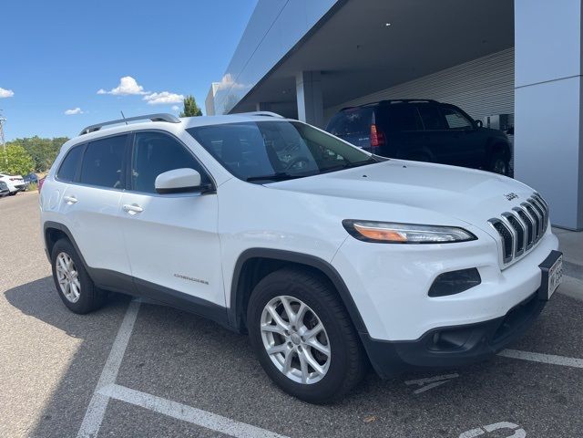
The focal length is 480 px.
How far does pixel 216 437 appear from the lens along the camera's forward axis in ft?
8.77

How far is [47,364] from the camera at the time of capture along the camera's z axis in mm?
3811

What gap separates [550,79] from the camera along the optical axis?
5855mm

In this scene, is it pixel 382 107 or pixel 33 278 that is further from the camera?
pixel 382 107

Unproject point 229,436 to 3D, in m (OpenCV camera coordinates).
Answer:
(-0.35, 1.21, 2.67)

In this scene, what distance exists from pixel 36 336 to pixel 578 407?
4.32 m

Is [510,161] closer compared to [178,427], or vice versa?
[178,427]

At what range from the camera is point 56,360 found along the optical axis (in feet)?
12.6

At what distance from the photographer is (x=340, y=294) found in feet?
8.39

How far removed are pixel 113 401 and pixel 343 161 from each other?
95.0 inches

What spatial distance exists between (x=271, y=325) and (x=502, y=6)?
9723 mm

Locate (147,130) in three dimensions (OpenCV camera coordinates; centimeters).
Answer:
(-118, -73, 392)

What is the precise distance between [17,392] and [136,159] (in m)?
1.94

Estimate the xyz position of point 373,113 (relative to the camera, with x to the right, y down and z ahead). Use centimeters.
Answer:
(141, -179, 818)

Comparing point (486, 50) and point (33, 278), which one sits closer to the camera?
point (33, 278)

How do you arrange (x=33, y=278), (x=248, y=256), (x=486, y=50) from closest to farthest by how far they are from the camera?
(x=248, y=256)
(x=33, y=278)
(x=486, y=50)

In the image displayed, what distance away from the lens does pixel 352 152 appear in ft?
13.8

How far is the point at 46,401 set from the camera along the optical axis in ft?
10.6

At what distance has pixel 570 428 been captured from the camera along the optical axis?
246cm

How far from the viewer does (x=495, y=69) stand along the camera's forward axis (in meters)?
15.5

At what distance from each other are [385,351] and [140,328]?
268 cm

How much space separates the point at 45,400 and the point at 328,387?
1984 millimetres

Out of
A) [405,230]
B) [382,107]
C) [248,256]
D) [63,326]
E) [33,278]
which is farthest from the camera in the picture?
[382,107]
